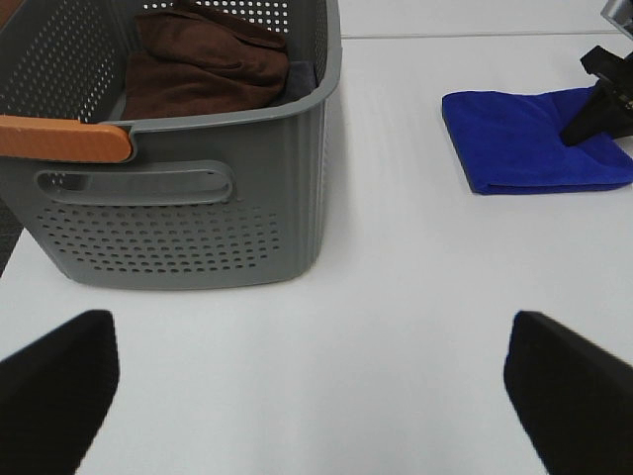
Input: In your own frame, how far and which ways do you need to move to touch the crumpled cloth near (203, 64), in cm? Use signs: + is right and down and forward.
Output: [-10.6, -3.9, 41.5]
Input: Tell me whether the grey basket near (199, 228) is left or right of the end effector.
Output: left
